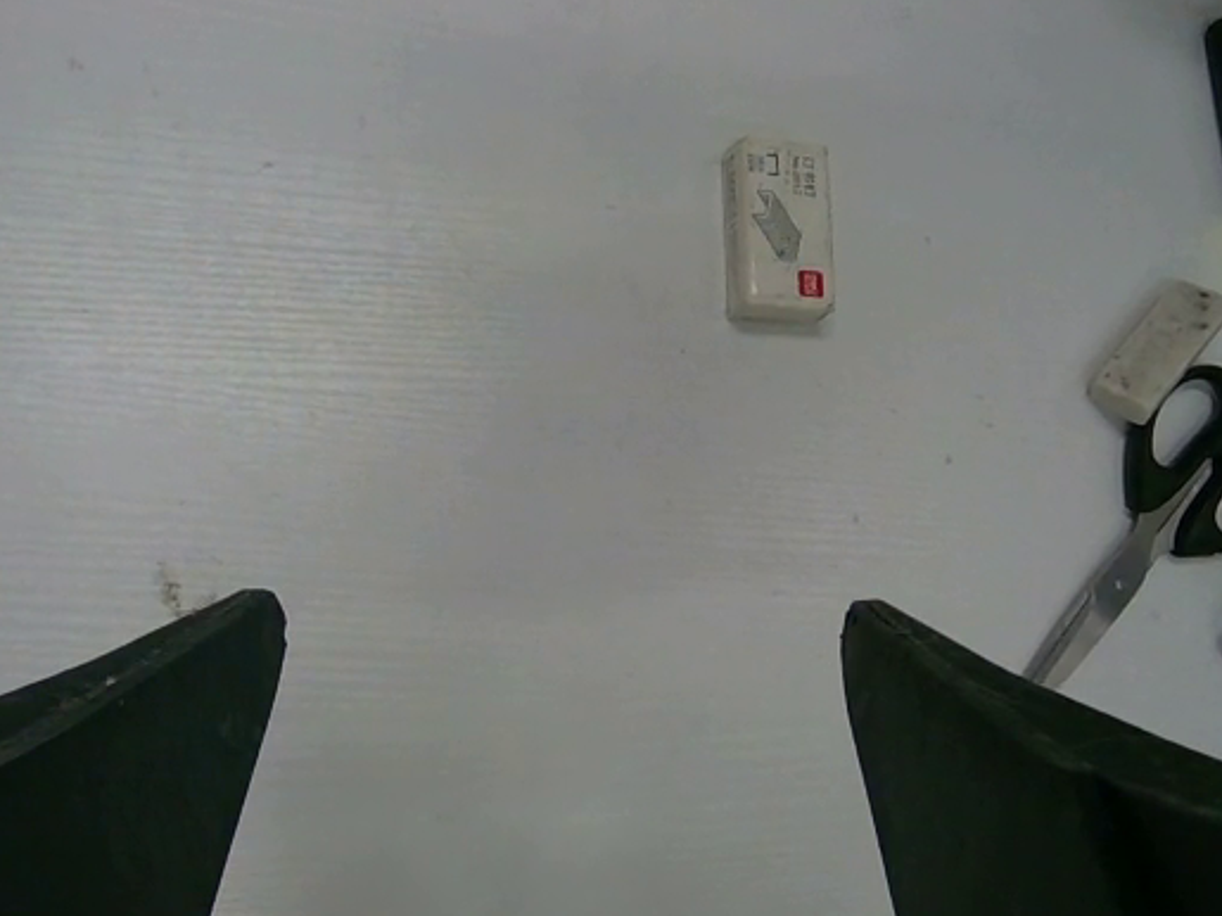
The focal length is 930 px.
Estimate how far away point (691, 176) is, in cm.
29.3
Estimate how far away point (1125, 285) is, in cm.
32.4
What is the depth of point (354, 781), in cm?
25.6
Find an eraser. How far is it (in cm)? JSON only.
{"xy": [1140, 373], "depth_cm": 30.6}
